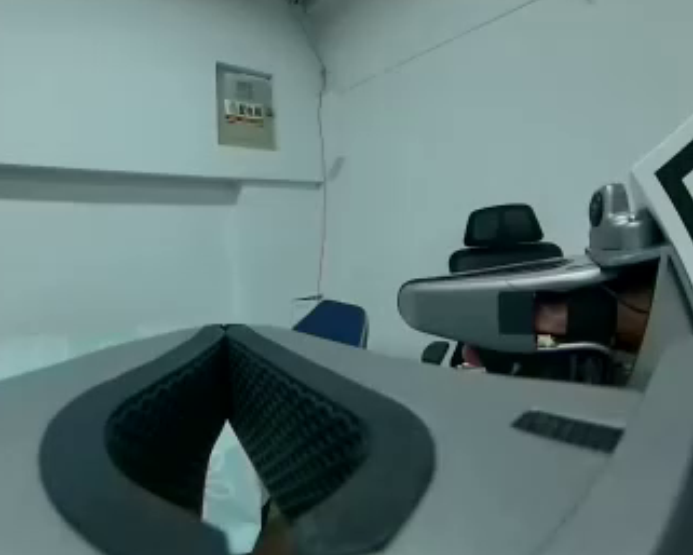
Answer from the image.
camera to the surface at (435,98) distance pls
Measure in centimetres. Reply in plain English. From the viewpoint of this photo, the surface at (435,98) is 172.5 centimetres away.
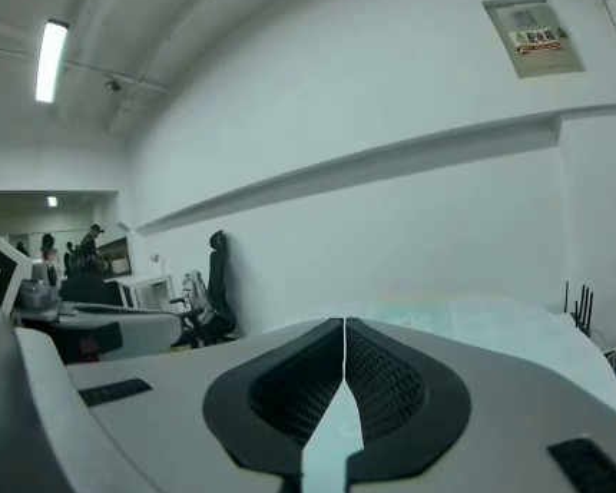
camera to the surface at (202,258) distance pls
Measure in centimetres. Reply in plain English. From the viewpoint of this photo, the surface at (202,258) is 220.5 centimetres away.
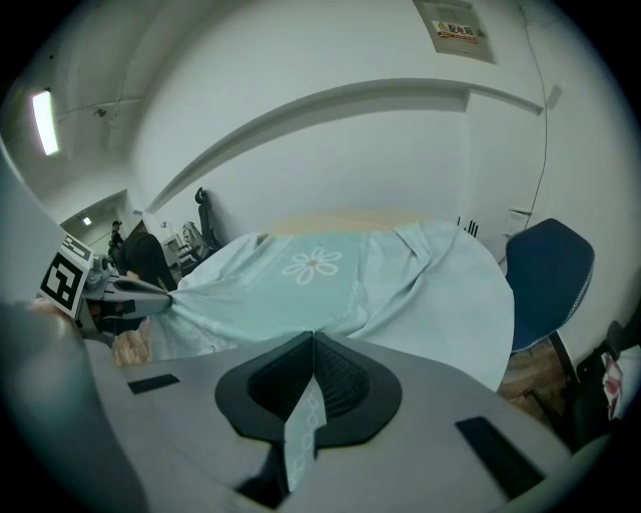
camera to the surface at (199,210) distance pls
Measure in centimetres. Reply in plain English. From the viewpoint of this photo, the surface at (199,210) is 148.5 centimetres away.
